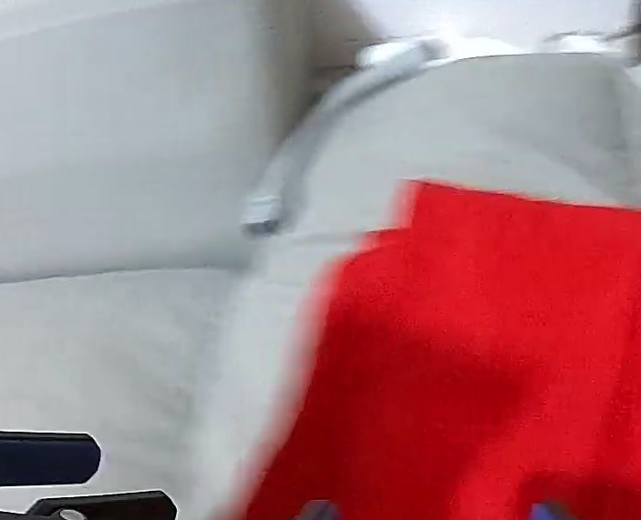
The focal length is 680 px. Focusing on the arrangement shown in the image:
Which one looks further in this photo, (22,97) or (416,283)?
(22,97)

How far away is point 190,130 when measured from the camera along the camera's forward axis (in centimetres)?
56.4

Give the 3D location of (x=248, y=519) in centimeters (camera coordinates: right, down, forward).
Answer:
(-3.4, 11.1, 27.9)

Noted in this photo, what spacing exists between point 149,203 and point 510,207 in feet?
1.081

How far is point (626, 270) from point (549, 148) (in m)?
0.141

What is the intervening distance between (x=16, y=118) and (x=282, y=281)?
0.318 metres

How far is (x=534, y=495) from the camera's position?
242mm

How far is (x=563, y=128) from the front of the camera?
44.0cm

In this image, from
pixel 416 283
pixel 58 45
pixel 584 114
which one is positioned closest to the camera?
pixel 416 283

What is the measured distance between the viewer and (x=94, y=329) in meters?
0.544

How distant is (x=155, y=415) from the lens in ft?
1.534

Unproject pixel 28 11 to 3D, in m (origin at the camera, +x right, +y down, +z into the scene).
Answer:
(-0.279, -0.236, 0.566)

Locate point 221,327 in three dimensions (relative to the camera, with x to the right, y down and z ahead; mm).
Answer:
(-78, 51, 525)

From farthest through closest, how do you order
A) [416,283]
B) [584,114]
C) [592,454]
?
[584,114] → [416,283] → [592,454]

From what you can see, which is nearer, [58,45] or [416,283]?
[416,283]

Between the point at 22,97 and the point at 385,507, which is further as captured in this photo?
the point at 22,97

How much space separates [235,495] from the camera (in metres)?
0.352

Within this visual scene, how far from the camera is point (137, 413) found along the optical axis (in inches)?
18.53

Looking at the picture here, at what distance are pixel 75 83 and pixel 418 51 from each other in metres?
0.308

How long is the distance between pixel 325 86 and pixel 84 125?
0.226 m

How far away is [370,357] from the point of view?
0.317 meters

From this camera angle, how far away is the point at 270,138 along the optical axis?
57.1 centimetres

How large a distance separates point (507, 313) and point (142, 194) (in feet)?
1.229
